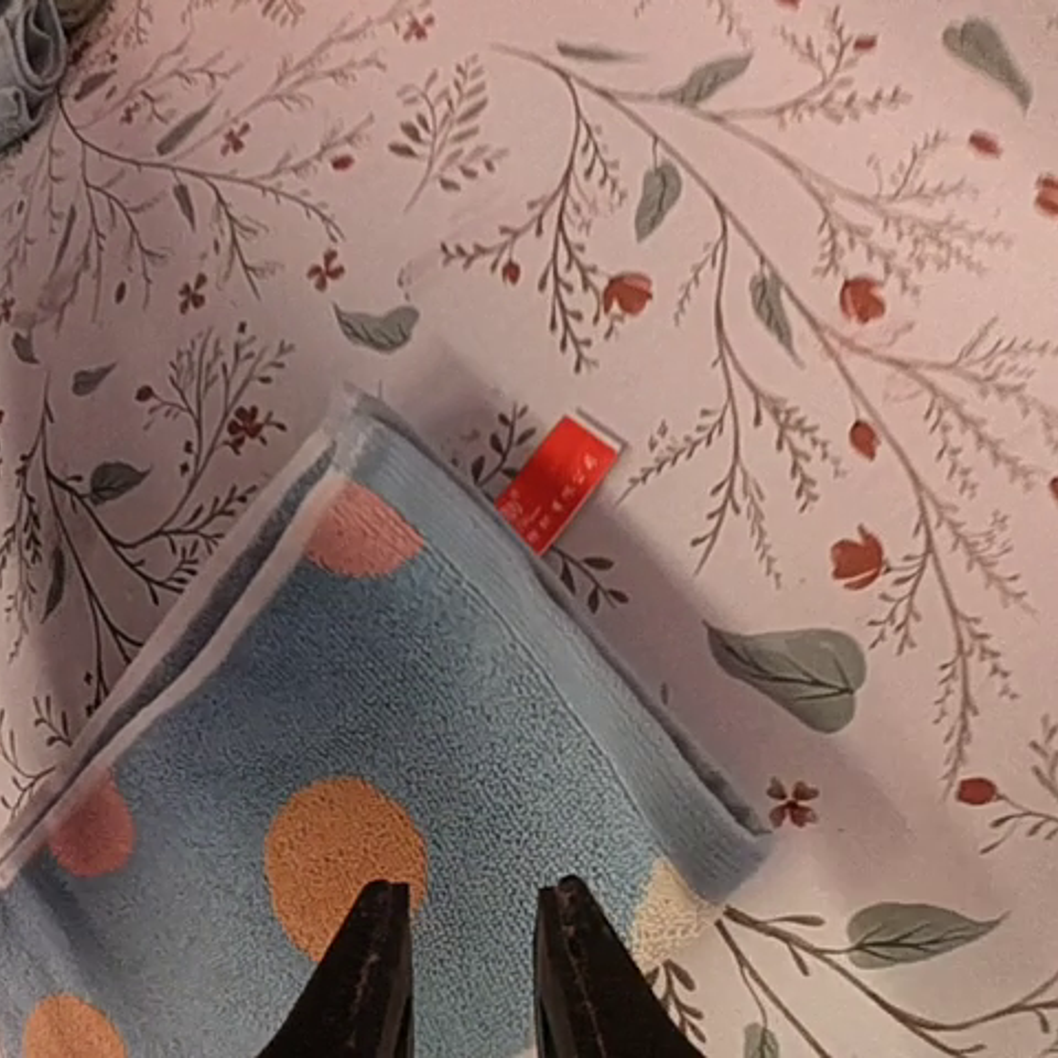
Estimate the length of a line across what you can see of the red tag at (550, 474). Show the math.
Actual size ≈ 1.6 cm
Edge pixels: (530, 458), (585, 502)
Apparent size = √((585 − 530)² + (502 − 458)²) = 70 px
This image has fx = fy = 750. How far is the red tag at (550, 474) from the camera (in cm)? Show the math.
Depth = focal length × actual size / apparent size = 750 × 1.6 / 70 = 17.1 cm
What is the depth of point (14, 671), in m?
0.238
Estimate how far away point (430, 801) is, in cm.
14.9
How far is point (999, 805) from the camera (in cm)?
11.2
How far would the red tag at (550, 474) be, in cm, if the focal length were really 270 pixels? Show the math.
Depth = focal length × actual size / apparent size = 270 × 1.6 / 70 = 6.2 cm
